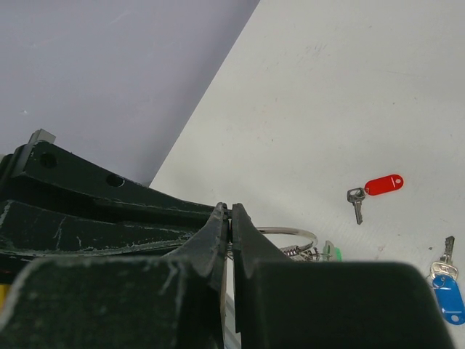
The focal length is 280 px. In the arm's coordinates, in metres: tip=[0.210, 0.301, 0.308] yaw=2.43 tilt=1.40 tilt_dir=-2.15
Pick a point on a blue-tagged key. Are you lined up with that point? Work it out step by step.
Blue-tagged key: at (447, 294)
Going straight down, the gripper lands at: (378, 273)
Error right in the picture ≈ 0.065 m
Error up in the picture ≈ -0.028 m
Picture right, in the arm's axes = (cos(yaw), sin(yaw)) = (cos(2.43), sin(2.43)) = (-0.757, 0.653)
Picture up, in the arm's axes = (-sin(yaw), cos(yaw)) = (-0.653, -0.757)
Move = error right × picture right + error up × picture up = 0.065 × (-0.757, 0.653) + (-0.028) × (-0.653, -0.757) = (-0.031, 0.064) m
Goal = tip + move = (0.210, 0.301) + (-0.031, 0.064) = (0.179, 0.365) m
Distance to move = √((-0.031)² + 0.064²) = 0.071 m
Lined up (within 0.02 m)? 0.071 ≥ 0.02, so no
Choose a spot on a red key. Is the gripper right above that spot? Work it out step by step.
Red key: at (393, 182)
Going straight down, the gripper lands at: (378, 273)
Error right in the picture ≈ 0.045 m
Error up in the picture ≈ 0.114 m
Picture right, in the arm's axes = (cos(yaw), sin(yaw)) = (cos(2.43), sin(2.43)) = (-0.757, 0.653)
Picture up, in the arm's axes = (-sin(yaw), cos(yaw)) = (-0.653, -0.757)
Move = error right × picture right + error up × picture up = 0.045 × (-0.757, 0.653) + 0.114 × (-0.653, -0.757) = (-0.109, -0.057) m
Goal = tip + move = (0.210, 0.301) + (-0.109, -0.057) = (0.101, 0.244) m
Distance to move = √((-0.109)² + (-0.057)²) = 0.123 m
Lined up (within 0.02 m)? 0.123 ≥ 0.02, so no
